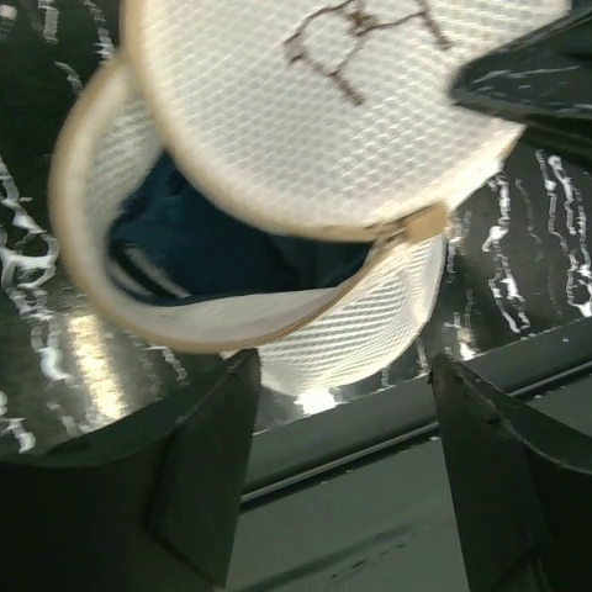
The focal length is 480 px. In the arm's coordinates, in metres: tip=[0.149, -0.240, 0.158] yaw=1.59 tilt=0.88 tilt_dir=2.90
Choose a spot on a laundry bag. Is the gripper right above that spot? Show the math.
Laundry bag: at (353, 327)
Where the gripper would land: (277, 326)
Error right in the image ~ 0.019 m
Error up in the image ~ 0.007 m
Image right, in the arm's axes = (cos(yaw), sin(yaw)) = (cos(1.59), sin(1.59)) = (-0.019, 1.000)
Image up, in the arm's axes = (-sin(yaw), cos(yaw)) = (-1.000, -0.019)
Move = error right * image right + error up * image up = 0.019 * (-0.019, 1.000) + 0.007 * (-1.000, -0.019) = (-0.007, 0.019) m
Goal = tip + move = (0.149, -0.240) + (-0.007, 0.019) = (0.142, -0.221) m
Length of the move = sqrt((-0.007)**2 + 0.019**2) = 0.02025 m
Lined up (within 0.02 m)? 0.02025 >= 0.02, so no
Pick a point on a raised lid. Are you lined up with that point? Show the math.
Raised lid: at (327, 111)
Where the gripper would land: (277, 326)
Error right in the image ~ -0.002 m
Error up in the image ~ 0.084 m
Image right, in the arm's axes = (cos(yaw), sin(yaw)) = (cos(1.59), sin(1.59)) = (-0.019, 1.000)
Image up, in the arm's axes = (-sin(yaw), cos(yaw)) = (-1.000, -0.019)
Move = error right * image right + error up * image up = -0.002 * (-0.019, 1.000) + 0.084 * (-1.000, -0.019) = (-0.084, -0.004) m
Goal = tip + move = (0.149, -0.240) + (-0.084, -0.004) = (0.065, -0.244) m
Length of the move = sqrt((-0.084)**2 + (-0.004)**2) = 0.084 m
Lined up (within 0.02 m)? 0.084 >= 0.02, so no
